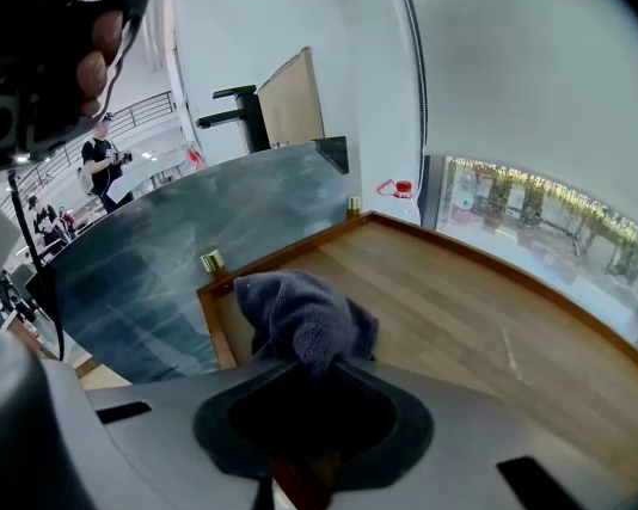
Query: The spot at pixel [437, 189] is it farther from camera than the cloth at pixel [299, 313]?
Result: yes
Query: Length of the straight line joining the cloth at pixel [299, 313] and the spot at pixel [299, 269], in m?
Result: Just about 0.121 meters.
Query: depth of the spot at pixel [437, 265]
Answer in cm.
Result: 19.7 centimeters from the camera.
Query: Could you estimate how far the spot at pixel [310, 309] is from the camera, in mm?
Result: Roughly 99 millimeters from the viewpoint.
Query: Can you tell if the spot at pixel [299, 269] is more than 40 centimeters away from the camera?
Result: no
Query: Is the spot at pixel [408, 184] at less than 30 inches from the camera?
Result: yes
